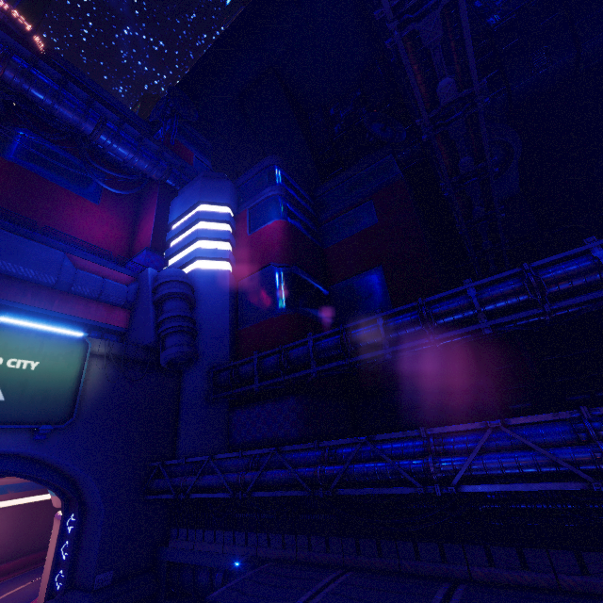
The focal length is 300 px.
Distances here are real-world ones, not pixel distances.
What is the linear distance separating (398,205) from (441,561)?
1124 inches

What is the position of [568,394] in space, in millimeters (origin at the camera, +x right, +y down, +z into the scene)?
(21719, 7546, 24516)

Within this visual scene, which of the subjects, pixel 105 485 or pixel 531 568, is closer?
pixel 531 568

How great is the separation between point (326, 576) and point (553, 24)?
210 feet

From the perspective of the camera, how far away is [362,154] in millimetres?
53969

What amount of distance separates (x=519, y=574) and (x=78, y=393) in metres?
22.9

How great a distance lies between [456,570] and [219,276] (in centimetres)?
2655

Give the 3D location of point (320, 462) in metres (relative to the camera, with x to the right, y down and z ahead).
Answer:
(0.94, 7.85, 14.74)

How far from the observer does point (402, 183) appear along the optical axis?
105 ft

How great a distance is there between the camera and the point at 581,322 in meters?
27.6

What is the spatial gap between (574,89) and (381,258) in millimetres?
41882

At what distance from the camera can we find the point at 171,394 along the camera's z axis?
24.4 m

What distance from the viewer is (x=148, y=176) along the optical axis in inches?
1507

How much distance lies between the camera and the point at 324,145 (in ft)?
183

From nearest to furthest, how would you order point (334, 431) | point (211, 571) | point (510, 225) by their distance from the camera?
point (211, 571) < point (334, 431) < point (510, 225)

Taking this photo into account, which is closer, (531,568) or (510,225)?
(531,568)

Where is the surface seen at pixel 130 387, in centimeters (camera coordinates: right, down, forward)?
(-1244, 627, 2194)

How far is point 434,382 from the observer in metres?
24.2

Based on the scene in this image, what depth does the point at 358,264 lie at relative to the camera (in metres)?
32.0

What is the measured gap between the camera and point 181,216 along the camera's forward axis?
117ft

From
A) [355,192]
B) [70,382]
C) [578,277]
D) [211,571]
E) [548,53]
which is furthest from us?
[548,53]

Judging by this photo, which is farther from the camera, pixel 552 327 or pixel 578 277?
pixel 552 327

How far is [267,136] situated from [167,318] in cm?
4736
